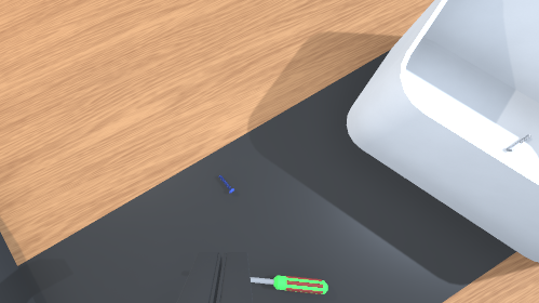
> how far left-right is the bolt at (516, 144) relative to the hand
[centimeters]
Right: 25.9 cm
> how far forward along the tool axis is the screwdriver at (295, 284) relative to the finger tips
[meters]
0.077 m
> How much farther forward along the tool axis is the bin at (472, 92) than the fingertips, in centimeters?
16.6 cm
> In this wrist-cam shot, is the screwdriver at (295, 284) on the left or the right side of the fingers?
Right
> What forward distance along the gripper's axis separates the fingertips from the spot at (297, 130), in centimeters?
15.0 cm
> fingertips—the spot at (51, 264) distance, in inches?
7.9 in
